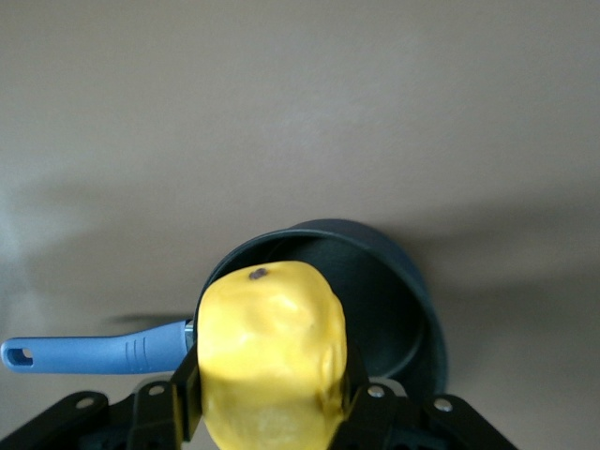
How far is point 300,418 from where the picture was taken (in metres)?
0.12

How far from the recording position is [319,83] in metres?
0.29

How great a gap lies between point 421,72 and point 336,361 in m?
0.23

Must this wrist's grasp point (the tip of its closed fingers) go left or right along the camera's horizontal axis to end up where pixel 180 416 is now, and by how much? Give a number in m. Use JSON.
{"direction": "left", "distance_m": 0.029}

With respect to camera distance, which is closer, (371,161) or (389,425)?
(389,425)

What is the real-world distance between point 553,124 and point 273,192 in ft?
0.70

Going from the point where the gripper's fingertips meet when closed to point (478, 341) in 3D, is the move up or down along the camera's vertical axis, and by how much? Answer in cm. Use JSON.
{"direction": "down", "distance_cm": 3.2}

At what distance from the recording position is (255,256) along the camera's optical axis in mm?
269

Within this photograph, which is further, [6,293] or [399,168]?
[6,293]

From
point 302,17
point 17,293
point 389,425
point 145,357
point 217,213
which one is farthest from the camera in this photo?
point 17,293

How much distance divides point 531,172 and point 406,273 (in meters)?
0.13

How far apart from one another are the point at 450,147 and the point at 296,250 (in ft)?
0.48

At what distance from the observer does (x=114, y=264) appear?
0.37 meters

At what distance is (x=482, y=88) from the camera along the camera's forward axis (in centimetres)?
26.0

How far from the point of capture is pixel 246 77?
30.7 cm

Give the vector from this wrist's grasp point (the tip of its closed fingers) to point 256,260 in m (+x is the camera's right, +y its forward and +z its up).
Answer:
(-0.024, 0.110, 0.034)

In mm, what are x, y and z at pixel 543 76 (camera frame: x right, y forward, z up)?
(166, 248, 104)

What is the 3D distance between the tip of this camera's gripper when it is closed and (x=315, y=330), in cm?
5.0

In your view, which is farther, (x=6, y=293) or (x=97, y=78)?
(x=6, y=293)

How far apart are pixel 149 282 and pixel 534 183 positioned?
349 millimetres

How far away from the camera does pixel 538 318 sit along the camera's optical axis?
0.887 feet

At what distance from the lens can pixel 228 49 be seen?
12.13 inches

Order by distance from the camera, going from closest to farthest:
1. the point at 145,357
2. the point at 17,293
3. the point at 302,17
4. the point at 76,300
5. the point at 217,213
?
the point at 145,357, the point at 302,17, the point at 217,213, the point at 76,300, the point at 17,293

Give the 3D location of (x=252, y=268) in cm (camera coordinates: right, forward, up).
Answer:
(-1.8, 13.4, -1.5)

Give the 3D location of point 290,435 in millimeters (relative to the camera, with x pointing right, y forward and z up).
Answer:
(-4, 125, -72)

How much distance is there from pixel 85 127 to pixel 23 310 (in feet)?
0.77

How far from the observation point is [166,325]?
10.73 inches
